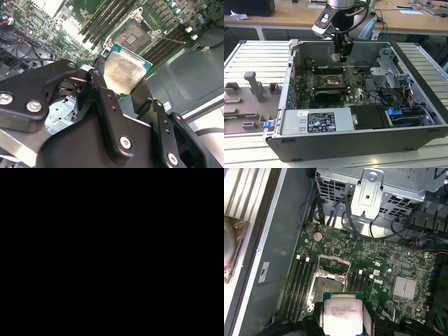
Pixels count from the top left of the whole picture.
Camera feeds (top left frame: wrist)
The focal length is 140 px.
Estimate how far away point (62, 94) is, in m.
0.10
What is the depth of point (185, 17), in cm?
25.1
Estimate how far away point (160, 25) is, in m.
0.26
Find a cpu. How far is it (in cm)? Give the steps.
Pixel: (124, 71)
Endpoints: (105, 61), (139, 81)
Size in pixels = sqrt((139 - 105)^2 + (81 - 61)^2) = 39 px
Physical size: about 4.2 cm
Distance = focal length * physical size / size in pixels = 140 * 4.2 / 39 = 15.1 cm
